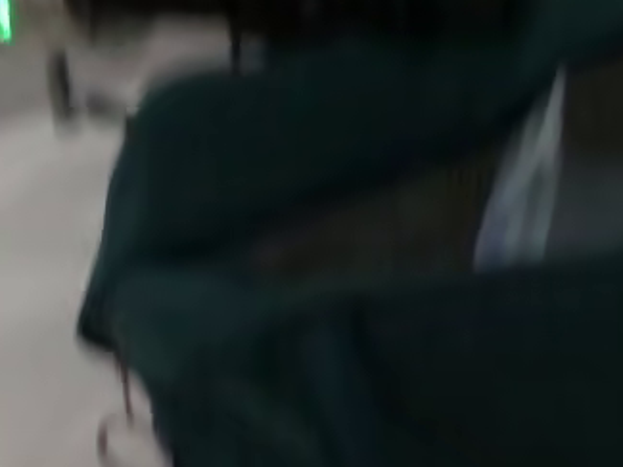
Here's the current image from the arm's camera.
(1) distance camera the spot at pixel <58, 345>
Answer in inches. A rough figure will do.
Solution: Depth: 21 inches.
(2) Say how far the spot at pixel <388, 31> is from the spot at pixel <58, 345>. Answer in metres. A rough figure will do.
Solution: Close to 0.27 metres.
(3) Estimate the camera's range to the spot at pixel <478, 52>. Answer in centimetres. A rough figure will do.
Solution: Around 32 centimetres.
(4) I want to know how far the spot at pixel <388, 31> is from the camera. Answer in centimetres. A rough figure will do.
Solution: It's roughly 32 centimetres from the lens.
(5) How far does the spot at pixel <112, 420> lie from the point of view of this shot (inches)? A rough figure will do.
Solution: About 19 inches.
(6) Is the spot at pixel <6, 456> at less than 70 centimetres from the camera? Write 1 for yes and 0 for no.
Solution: 1
